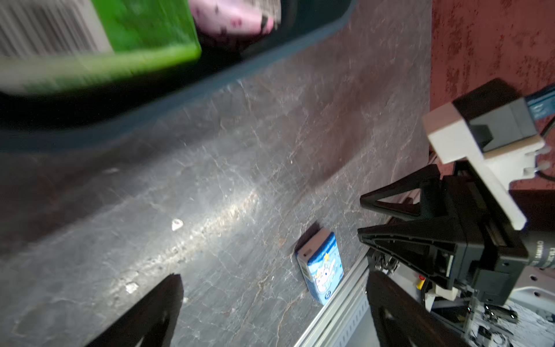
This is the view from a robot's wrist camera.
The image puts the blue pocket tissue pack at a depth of 0.23 m.
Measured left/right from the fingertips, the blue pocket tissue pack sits 0.05 m right.
